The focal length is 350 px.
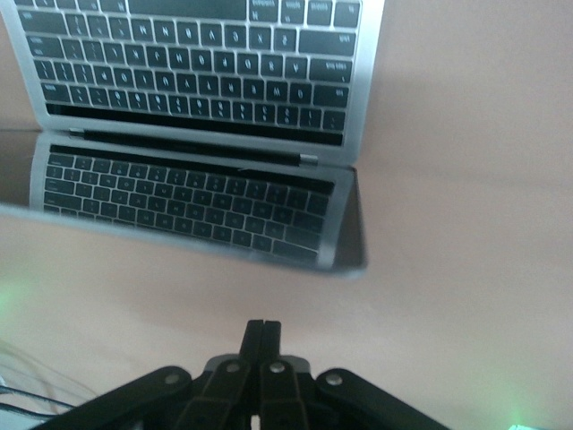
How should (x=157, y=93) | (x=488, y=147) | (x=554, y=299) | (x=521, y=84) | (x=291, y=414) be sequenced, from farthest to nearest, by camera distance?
(x=554, y=299), (x=157, y=93), (x=488, y=147), (x=521, y=84), (x=291, y=414)

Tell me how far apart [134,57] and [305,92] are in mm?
145

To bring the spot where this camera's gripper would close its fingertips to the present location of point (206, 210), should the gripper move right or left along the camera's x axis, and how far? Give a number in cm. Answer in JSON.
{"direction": "left", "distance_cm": 4.5}

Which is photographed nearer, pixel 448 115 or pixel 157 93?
pixel 448 115

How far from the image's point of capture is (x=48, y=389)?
24.19 inches

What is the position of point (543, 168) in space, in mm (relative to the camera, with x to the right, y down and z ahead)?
(203, -38, 273)

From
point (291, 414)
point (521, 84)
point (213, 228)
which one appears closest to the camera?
point (291, 414)

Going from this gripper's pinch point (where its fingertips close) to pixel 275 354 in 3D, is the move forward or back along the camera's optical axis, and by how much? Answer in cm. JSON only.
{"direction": "back", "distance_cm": 3.4}

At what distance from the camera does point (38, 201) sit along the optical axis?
0.233 m

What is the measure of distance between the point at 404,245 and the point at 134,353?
41.8 cm

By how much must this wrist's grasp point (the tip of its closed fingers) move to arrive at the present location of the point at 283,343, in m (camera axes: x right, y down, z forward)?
(0.004, 0.100, 0.272)

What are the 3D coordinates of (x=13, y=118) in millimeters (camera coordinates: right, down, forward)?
(-272, -97, 339)

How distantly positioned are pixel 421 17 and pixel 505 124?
0.339ft

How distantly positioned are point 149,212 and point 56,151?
5.64 inches

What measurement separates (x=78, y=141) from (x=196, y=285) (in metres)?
0.196

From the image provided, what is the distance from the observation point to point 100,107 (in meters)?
0.312

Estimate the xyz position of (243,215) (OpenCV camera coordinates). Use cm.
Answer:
(-3.0, -0.1, 23.0)

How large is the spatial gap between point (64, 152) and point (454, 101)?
1.067ft

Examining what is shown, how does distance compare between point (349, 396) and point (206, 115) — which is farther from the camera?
point (206, 115)

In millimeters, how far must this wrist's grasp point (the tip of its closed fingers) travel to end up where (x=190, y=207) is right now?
113

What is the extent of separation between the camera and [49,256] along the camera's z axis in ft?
1.420

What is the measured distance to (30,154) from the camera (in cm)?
29.5

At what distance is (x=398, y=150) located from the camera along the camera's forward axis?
0.287 metres

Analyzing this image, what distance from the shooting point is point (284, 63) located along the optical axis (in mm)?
262

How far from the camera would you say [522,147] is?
10.55 inches

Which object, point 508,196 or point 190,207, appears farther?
point 508,196

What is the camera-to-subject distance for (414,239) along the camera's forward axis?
0.327 m
